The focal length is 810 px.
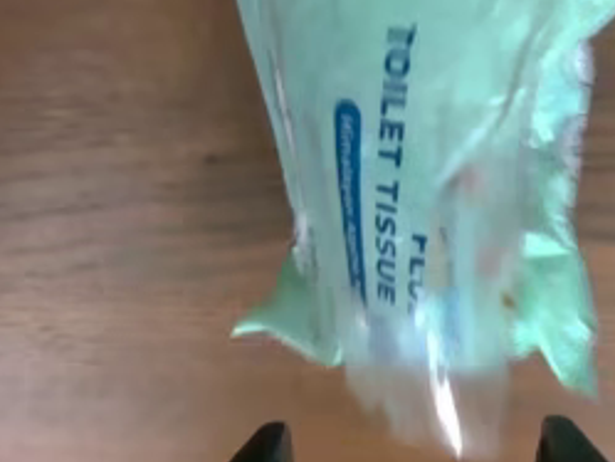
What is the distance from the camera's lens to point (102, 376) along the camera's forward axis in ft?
0.733

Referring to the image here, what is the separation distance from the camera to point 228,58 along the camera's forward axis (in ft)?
0.540

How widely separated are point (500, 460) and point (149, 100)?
131mm

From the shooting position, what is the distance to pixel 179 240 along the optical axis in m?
0.193

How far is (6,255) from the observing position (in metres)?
0.205

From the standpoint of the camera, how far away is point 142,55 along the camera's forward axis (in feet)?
0.551

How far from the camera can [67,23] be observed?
16.7 cm

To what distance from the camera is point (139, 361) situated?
0.218m

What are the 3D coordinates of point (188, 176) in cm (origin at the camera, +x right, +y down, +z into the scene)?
(-2.5, -1.2, 18.3)

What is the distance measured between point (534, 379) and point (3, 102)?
0.139 m

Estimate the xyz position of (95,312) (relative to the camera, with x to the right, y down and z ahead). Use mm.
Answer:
(-52, 20, 210)

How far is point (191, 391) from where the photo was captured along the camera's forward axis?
0.725 feet

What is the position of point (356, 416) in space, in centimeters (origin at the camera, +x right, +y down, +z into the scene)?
(1.4, 4.9, 21.6)

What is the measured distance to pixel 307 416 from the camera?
218 mm
